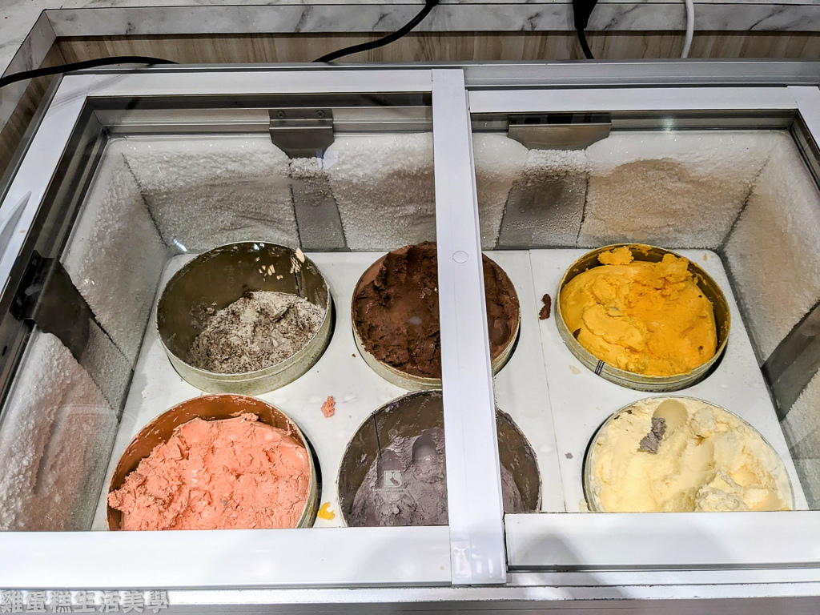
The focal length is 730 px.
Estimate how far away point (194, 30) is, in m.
1.014
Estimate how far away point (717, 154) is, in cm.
93.0
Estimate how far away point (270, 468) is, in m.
0.867
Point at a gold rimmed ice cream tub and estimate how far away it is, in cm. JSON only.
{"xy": [210, 414], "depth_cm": 90.7}
